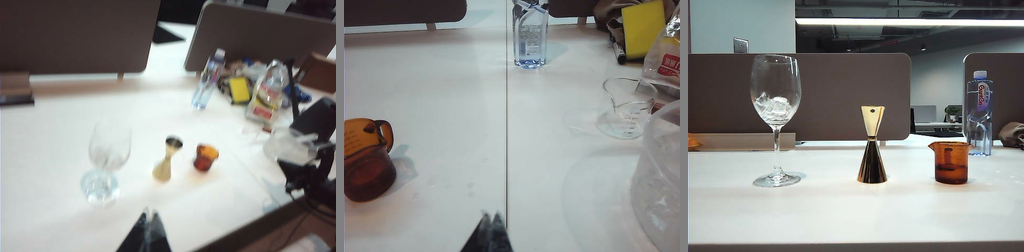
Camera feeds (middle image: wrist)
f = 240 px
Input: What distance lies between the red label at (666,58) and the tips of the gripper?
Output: 35.3 centimetres
